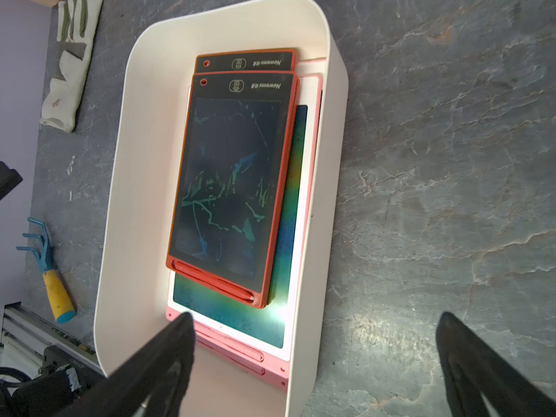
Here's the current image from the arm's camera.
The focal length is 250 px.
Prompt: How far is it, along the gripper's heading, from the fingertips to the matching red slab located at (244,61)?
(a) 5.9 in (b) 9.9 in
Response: b

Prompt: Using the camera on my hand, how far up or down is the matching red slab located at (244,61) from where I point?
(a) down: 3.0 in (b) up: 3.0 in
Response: b

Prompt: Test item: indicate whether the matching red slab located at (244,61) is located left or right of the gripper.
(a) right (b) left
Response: b

